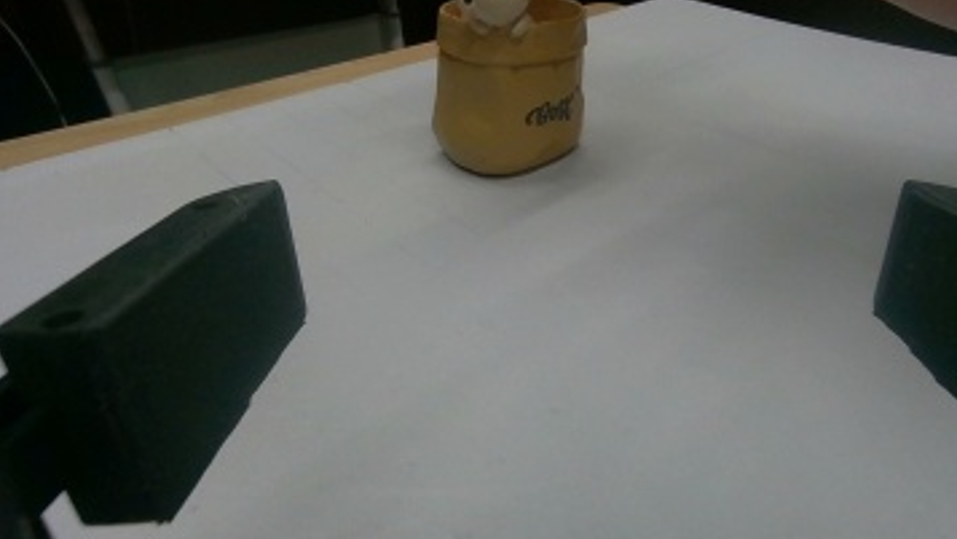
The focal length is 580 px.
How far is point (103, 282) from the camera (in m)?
0.063
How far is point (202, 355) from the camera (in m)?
0.070
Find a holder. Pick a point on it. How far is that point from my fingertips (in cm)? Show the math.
Where the fingertips would meet: pixel (587, 214), depth ≈ 10.8 cm
Holder: pixel (510, 105), depth ≈ 28.7 cm
Ahead = object depth − fingertip depth = 28.7 − 10.8 = 17.9 cm
Right of the fingertips ≈ -3.0 cm
Down from the fingertips ≈ -6.1 cm
Distance = √(ahead² + right² + down²) = √(17.9² + (-3.0)² + (-6.1)²) = 19.1 cm
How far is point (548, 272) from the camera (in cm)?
24.4
